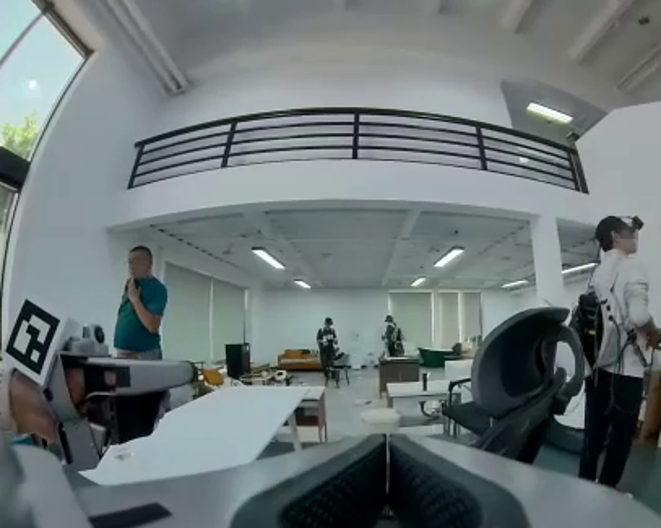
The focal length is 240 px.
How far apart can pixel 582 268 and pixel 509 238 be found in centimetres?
210.5

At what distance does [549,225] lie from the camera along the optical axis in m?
2.068

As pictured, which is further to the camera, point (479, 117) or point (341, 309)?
point (341, 309)

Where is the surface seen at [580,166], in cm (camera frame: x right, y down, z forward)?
(331.1, -158.8, 229.2)

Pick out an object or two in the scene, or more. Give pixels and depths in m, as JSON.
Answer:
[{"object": "chair", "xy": [522, 376], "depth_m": 0.288}]

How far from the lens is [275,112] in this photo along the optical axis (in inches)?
112.90

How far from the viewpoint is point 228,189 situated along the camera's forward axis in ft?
8.391

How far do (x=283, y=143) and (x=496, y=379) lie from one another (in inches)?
121.09

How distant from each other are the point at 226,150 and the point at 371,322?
4.559m

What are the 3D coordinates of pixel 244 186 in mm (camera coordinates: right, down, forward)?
(-877, -791, 2537)

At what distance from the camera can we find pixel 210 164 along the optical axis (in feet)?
9.564

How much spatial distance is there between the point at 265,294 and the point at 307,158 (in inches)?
166.75

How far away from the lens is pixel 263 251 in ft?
12.576

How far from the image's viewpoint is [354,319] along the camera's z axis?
5854 mm

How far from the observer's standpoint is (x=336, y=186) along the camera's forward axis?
240.8 centimetres

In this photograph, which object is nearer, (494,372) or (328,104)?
(494,372)

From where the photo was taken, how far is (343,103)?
298.6 cm

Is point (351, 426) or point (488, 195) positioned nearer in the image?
point (488, 195)
